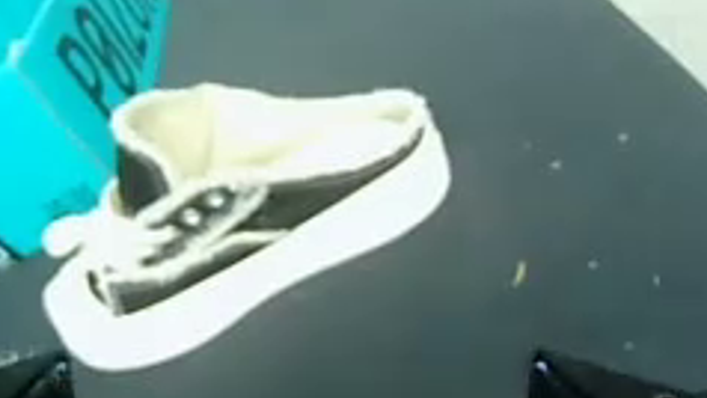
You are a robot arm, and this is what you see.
The breadth of the shoe @ [242, 194] is about 5 inches.
